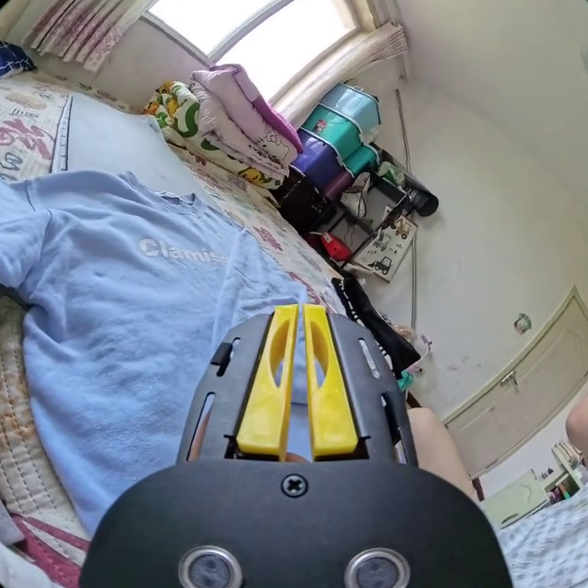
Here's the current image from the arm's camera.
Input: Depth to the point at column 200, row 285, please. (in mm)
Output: 336
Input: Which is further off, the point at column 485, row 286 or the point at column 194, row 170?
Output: point at column 485, row 286
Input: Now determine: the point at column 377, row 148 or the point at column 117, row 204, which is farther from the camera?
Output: point at column 377, row 148
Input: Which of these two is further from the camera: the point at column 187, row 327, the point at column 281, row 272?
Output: point at column 281, row 272
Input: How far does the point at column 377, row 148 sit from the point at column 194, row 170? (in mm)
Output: 2143
